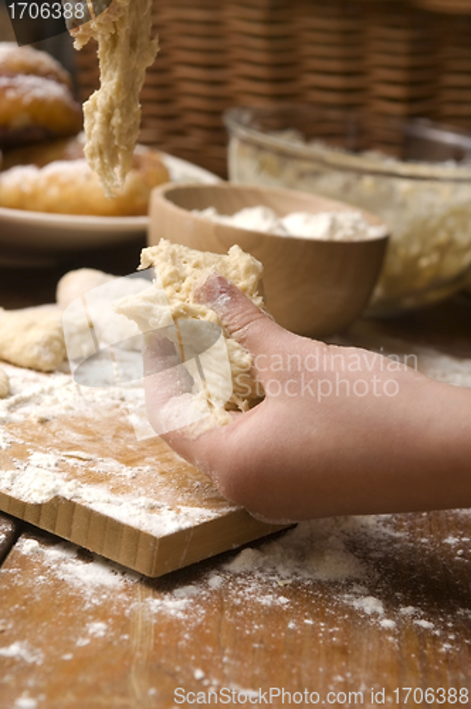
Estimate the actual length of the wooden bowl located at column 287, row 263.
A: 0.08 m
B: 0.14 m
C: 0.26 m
B: 0.14 m

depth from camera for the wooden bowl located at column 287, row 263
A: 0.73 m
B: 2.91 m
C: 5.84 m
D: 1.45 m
A: 0.73 m

